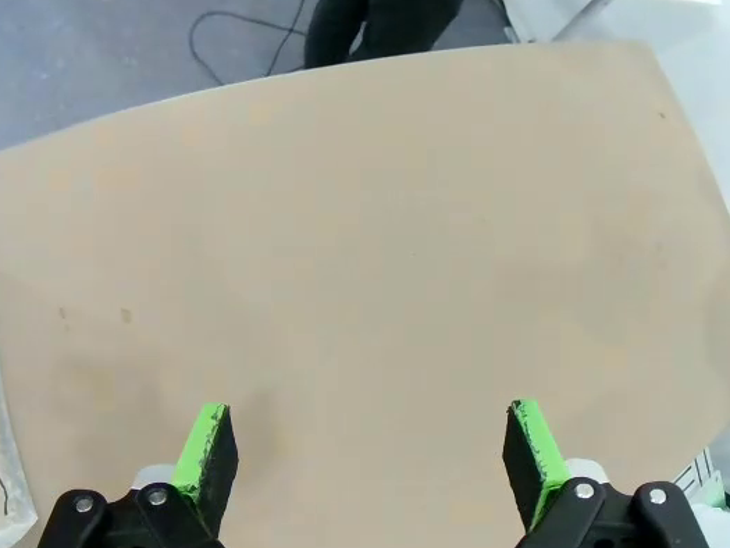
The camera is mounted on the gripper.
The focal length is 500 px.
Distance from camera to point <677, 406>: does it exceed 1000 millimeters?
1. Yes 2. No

2.

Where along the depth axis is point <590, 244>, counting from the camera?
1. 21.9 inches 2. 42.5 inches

1.

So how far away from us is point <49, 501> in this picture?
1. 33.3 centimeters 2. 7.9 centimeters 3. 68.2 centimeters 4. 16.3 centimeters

1.

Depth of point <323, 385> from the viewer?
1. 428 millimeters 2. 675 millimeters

1.

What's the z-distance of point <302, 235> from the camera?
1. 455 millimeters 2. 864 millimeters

1.

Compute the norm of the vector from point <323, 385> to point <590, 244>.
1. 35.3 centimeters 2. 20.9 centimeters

1.

